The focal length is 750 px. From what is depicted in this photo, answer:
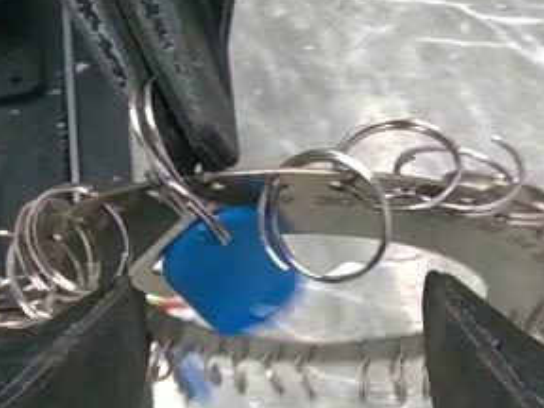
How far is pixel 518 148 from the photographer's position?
427mm

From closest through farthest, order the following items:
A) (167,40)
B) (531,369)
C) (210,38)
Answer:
(531,369)
(167,40)
(210,38)

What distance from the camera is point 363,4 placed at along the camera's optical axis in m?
0.477

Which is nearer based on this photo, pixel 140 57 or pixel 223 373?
pixel 140 57

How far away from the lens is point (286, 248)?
137 mm

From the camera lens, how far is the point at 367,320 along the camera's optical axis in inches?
15.62

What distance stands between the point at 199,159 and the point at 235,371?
0.916 ft

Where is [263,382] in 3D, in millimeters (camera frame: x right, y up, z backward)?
(-4, -93, -390)

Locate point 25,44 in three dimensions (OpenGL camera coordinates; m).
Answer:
(-0.157, 0.102, -0.480)

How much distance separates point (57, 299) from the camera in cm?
14.9

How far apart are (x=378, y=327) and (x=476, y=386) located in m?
0.300

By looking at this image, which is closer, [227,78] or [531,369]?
[531,369]

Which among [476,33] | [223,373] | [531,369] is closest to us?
[531,369]

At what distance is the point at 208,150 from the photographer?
0.421ft

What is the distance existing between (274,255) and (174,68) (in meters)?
0.038

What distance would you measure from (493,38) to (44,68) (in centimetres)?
28.5

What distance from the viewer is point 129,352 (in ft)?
0.434

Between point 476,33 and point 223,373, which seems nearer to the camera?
point 223,373

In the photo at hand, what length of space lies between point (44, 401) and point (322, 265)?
0.323m

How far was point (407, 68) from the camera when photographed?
455 millimetres

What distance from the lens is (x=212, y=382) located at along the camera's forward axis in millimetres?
393

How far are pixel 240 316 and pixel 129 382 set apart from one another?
23 mm

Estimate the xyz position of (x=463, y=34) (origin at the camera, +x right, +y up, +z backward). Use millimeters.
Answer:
(121, 107, -461)
